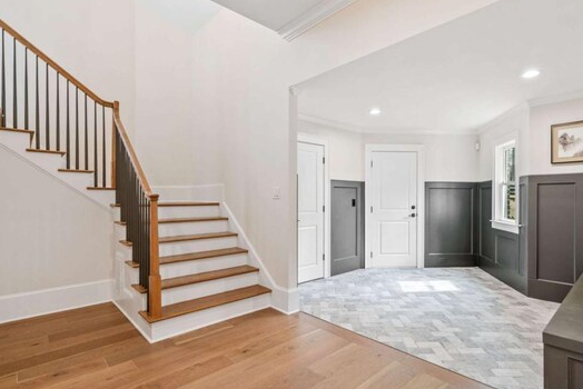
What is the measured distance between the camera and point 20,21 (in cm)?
384

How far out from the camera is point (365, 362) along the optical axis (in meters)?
2.13

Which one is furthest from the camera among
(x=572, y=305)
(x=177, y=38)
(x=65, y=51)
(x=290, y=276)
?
(x=177, y=38)

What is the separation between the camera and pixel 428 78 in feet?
9.55

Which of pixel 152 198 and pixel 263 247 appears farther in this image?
pixel 263 247

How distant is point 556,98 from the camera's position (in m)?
3.24

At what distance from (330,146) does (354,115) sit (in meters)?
0.65

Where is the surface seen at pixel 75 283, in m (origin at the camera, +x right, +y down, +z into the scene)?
(-2.20, 0.92, 3.38)

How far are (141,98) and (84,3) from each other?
128cm

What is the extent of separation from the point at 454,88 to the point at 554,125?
132cm

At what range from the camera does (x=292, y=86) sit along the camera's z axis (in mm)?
3026

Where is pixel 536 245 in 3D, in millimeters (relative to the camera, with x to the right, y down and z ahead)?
(2901, 597, 3429)

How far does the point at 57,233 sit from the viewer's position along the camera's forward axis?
3319mm

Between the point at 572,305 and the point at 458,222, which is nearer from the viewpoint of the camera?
the point at 572,305

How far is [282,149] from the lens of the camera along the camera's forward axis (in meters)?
3.15

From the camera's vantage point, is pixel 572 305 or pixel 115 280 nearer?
pixel 572 305

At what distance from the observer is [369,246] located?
202 inches

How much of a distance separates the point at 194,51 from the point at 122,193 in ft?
8.76

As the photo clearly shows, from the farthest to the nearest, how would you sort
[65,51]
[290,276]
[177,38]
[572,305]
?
1. [177,38]
2. [65,51]
3. [290,276]
4. [572,305]

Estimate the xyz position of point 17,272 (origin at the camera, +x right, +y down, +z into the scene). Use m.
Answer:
(-2.52, 0.73, 3.09)

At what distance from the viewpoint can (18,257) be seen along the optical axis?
3104 millimetres

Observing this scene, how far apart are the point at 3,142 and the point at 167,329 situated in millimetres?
2246

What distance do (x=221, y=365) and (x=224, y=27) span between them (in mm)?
3922
